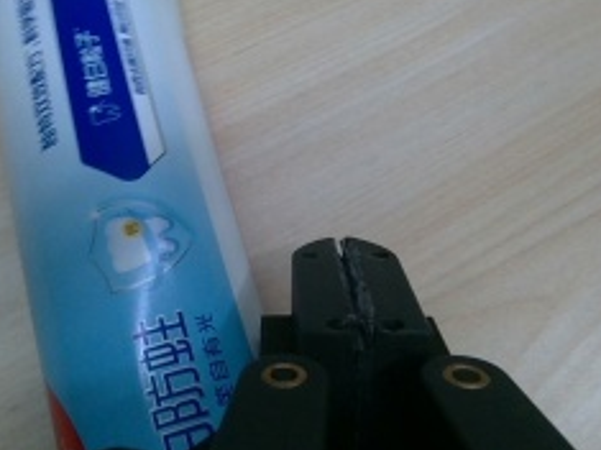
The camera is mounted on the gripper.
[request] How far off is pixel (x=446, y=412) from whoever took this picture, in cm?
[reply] 6.3
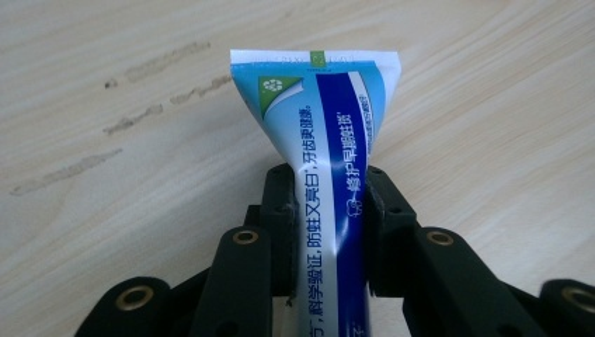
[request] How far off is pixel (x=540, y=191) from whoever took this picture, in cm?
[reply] 15.2
